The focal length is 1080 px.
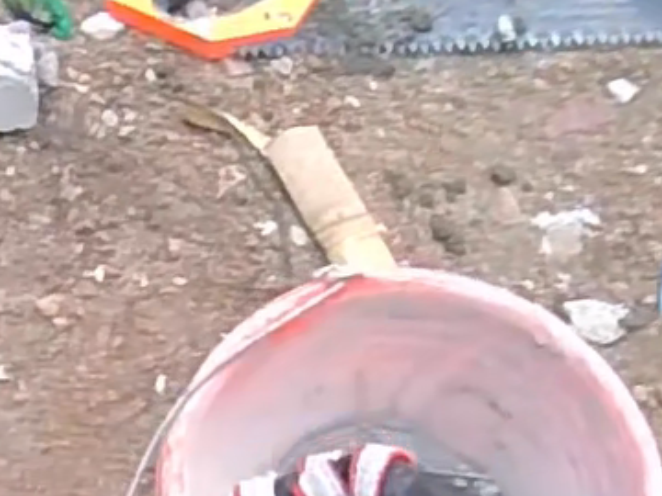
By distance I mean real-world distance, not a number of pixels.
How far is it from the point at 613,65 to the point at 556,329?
381mm

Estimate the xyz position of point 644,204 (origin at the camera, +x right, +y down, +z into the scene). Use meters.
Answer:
(0.227, -0.031, 0.810)

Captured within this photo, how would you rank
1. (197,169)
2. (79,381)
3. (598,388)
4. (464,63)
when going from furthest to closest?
(464,63), (197,169), (79,381), (598,388)

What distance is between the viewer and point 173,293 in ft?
2.426

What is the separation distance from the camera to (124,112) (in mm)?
801

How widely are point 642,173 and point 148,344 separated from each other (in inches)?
15.22

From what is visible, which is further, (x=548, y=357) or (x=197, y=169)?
(x=197, y=169)

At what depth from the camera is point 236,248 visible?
752mm

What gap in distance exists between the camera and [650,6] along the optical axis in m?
0.902

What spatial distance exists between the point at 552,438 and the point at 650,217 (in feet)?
0.861

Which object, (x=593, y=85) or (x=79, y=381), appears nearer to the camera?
(x=79, y=381)

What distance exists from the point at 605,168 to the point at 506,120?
0.265 ft

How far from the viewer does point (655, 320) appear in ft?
2.486

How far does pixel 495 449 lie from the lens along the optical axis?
67.3 centimetres

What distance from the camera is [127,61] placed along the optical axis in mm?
827

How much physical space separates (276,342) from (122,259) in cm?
22.0

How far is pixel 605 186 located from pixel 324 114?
0.213 m

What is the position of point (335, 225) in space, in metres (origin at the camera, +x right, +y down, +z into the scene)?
(0.003, -0.016, 0.750)

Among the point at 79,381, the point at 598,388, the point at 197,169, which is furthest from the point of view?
the point at 197,169

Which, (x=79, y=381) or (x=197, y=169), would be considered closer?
(x=79, y=381)

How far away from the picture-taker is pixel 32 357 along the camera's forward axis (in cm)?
70.9

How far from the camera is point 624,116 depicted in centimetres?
85.5

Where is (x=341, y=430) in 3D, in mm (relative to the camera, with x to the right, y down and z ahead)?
(6, 117, 692)
